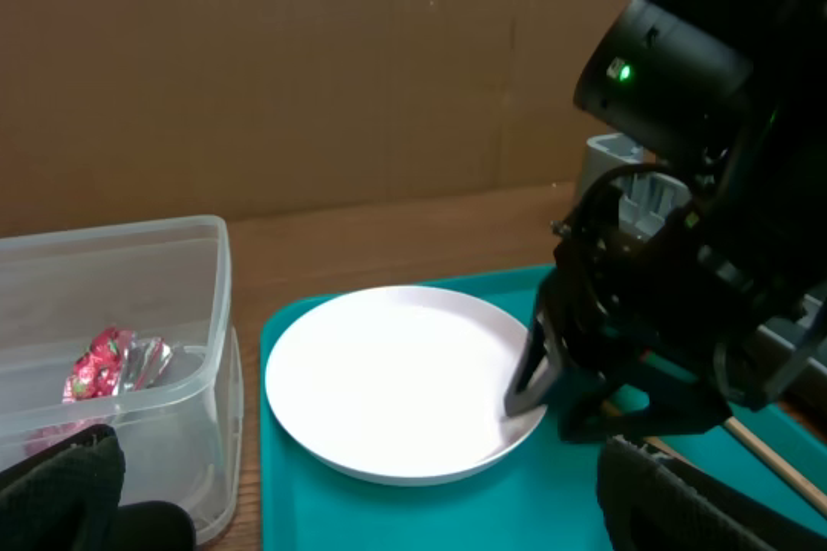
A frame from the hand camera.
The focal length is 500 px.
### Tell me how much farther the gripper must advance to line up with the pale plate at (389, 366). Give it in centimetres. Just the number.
21.8

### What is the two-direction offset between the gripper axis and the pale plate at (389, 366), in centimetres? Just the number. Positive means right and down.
(1.9, 13.9)

